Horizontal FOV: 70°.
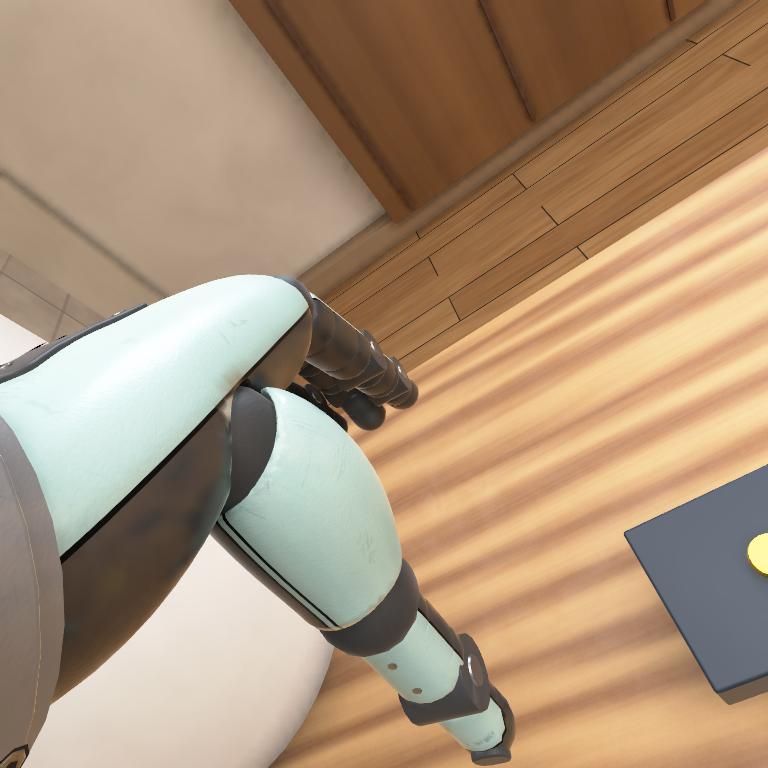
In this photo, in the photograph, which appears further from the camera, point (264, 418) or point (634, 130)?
point (634, 130)

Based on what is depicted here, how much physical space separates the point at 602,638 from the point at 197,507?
39.8 cm

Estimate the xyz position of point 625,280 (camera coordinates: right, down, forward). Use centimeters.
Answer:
(24.0, -10.3, 53.8)

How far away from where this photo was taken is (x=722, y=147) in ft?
4.946

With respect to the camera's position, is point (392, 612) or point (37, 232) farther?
point (37, 232)

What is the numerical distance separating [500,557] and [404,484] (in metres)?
0.132

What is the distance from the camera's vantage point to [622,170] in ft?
5.499

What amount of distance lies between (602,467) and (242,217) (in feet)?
6.122

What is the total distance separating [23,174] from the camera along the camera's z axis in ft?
5.837

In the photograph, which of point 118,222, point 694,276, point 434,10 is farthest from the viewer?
point 118,222

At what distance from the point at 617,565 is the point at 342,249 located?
1.920 metres

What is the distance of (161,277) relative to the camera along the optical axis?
83.98 inches

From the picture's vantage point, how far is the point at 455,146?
74.24 inches

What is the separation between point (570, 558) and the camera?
0.428 m

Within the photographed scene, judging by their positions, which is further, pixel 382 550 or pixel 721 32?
pixel 721 32

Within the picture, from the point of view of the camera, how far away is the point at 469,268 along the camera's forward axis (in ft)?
6.019

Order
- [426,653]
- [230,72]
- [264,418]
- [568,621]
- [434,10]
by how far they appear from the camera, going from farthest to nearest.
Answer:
1. [230,72]
2. [434,10]
3. [568,621]
4. [426,653]
5. [264,418]

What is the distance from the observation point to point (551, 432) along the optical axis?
49.5 centimetres

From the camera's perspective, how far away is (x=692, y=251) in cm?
51.3

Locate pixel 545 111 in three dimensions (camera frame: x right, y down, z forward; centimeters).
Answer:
(55.5, -93.7, 186.5)

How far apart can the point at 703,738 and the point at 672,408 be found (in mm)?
231

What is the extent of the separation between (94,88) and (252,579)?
5.873ft

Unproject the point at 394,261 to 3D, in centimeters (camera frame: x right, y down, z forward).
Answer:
(4.1, -47.5, 210.3)
